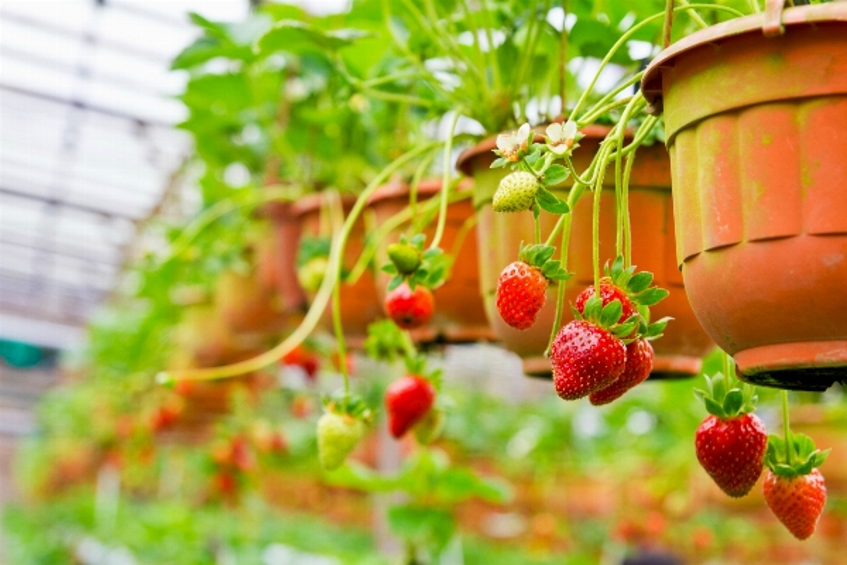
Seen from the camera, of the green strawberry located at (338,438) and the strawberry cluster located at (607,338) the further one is the green strawberry.
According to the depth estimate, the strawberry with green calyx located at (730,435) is 66.8 centimetres from the camera.
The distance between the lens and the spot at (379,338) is 94.9 centimetres.
